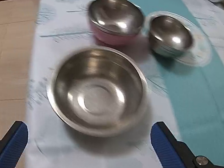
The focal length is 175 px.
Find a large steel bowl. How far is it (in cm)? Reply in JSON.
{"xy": [96, 91], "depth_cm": 30.2}
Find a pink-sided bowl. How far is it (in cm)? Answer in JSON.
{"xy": [115, 19], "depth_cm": 36.6}
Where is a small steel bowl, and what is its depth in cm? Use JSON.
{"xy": [170, 36], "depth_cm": 35.8}
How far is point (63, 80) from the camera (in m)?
0.270
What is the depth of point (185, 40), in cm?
33.9
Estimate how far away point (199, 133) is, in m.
0.268
